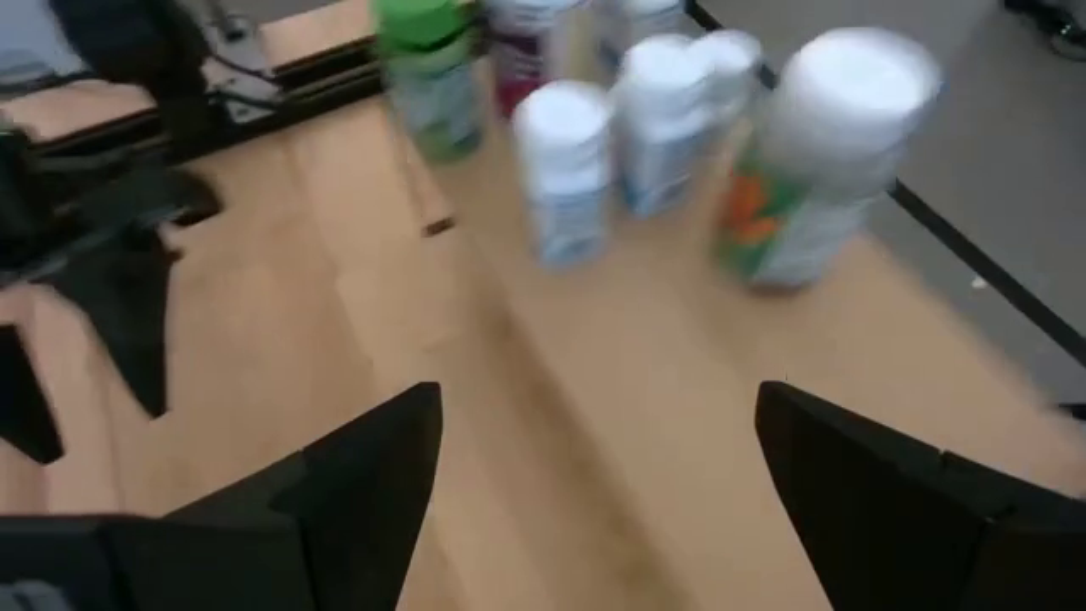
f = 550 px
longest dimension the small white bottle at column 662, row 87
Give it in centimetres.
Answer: 9.1cm
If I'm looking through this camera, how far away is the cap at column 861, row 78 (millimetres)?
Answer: 201mm
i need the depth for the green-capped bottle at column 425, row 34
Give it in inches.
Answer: 10.8in
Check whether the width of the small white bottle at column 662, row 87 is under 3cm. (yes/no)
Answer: no
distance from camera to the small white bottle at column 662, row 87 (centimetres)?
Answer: 25.4cm
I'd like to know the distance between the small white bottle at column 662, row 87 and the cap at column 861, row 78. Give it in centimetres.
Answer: 8.3cm
